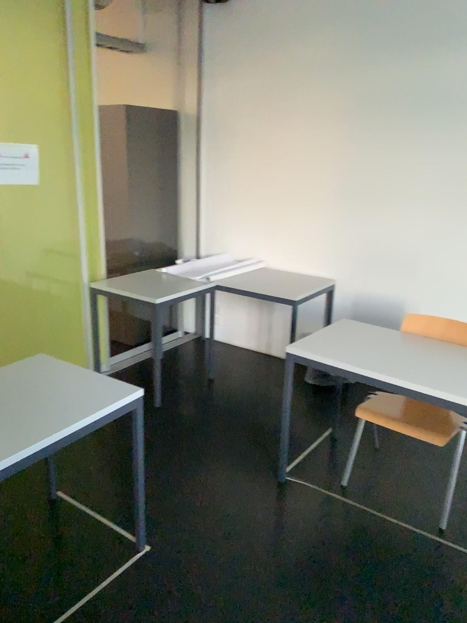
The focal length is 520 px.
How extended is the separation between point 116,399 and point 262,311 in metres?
2.46

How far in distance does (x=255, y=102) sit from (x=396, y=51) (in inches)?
41.4

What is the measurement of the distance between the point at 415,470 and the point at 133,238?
2663 mm

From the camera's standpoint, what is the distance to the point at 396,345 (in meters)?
2.45

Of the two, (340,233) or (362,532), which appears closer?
(362,532)

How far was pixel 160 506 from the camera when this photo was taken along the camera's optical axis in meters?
2.40

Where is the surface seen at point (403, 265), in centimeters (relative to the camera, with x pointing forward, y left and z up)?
(343, -114, 26)

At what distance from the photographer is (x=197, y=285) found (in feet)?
11.4

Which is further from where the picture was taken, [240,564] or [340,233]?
[340,233]

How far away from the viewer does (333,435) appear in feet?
9.97

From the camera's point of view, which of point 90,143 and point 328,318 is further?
point 328,318

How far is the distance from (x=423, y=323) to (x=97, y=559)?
1874mm

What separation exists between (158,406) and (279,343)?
1236 millimetres

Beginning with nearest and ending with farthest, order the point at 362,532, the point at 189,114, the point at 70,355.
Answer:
the point at 362,532 → the point at 70,355 → the point at 189,114

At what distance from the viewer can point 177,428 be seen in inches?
121

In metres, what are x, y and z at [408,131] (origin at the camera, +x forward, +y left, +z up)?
(3.23, -1.10, 1.08)

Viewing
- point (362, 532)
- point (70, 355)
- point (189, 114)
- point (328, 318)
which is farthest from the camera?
point (189, 114)

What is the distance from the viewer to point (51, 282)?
10.9ft

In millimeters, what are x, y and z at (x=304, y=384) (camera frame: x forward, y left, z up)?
(3686, -510, -569)

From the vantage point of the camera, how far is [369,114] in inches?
132

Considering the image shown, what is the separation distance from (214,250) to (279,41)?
164 centimetres

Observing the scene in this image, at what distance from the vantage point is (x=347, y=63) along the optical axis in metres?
3.35

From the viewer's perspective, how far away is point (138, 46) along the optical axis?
428 cm
